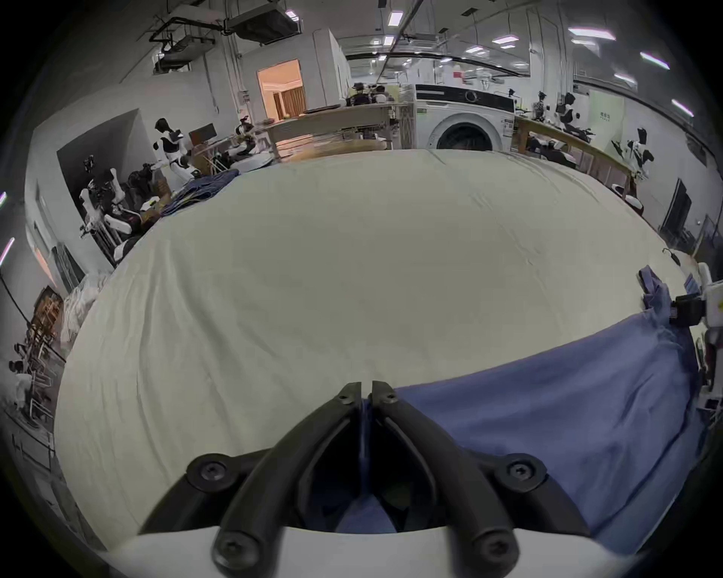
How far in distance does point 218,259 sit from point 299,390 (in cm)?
25.4

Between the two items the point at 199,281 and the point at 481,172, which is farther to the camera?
the point at 481,172

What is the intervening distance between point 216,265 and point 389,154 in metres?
0.61

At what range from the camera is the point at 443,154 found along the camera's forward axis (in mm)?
577

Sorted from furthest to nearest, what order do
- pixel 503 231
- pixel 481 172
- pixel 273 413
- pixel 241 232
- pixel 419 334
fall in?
pixel 481 172, pixel 241 232, pixel 503 231, pixel 419 334, pixel 273 413

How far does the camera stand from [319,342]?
0.587 feet

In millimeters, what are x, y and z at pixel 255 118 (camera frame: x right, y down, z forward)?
(-2852, -4620, 4088)

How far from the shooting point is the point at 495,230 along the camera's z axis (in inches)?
10.43

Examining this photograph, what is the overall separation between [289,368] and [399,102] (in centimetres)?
128.1

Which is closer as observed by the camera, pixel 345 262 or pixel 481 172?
pixel 345 262

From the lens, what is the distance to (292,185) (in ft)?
1.54

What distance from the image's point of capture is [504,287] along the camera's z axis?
0.647 feet

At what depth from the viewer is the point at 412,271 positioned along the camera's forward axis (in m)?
0.23

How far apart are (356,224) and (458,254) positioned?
0.486 feet

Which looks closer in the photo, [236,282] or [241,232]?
[236,282]

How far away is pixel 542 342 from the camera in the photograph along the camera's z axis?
14.3 cm

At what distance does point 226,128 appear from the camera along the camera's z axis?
3.56 m

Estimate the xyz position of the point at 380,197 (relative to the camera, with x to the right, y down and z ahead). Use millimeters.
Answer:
(34, -164, 357)

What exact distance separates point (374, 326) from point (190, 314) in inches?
8.99

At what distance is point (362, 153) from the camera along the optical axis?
64.4cm

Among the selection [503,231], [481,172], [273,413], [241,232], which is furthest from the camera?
[481,172]

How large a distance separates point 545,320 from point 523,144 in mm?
1410

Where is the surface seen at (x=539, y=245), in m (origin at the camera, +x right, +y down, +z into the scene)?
(0.258, -0.065, 0.237)
